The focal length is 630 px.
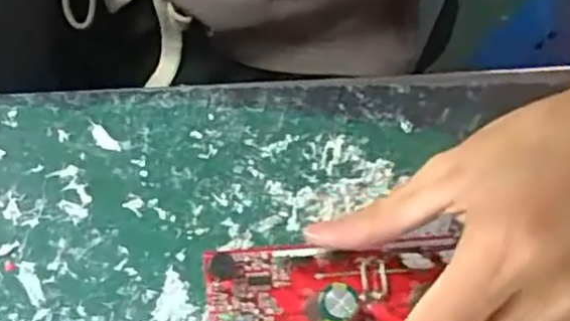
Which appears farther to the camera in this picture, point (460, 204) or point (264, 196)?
point (264, 196)

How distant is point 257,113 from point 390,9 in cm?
21.9

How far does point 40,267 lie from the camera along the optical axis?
0.831 ft

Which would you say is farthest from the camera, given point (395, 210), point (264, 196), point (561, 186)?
point (264, 196)

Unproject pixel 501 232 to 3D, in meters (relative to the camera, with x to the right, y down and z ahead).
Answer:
(0.065, 0.024, 0.220)

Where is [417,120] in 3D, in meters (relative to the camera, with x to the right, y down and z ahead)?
(0.057, -0.017, 0.318)

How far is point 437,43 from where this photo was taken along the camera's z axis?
1.704 ft

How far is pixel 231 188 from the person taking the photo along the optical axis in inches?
11.22

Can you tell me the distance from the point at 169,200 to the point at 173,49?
210 millimetres

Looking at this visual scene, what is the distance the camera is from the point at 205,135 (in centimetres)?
29.1

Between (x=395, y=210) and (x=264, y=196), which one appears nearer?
(x=395, y=210)

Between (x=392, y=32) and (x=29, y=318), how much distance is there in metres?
0.333

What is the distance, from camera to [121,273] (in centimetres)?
26.1

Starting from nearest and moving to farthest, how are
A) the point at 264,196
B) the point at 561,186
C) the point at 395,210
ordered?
the point at 561,186
the point at 395,210
the point at 264,196

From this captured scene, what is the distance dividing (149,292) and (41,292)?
0.047m

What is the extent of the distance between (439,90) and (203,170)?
11.7 cm

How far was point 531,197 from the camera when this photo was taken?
0.225 m

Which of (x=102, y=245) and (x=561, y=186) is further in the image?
(x=102, y=245)

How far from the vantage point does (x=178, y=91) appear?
29.5 cm

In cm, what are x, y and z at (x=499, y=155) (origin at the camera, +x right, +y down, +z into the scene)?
(7.1, 0.0, 24.9)

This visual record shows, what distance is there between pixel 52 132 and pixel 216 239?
8.9 centimetres

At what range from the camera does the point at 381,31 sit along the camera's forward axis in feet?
1.572

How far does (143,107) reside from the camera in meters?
0.288
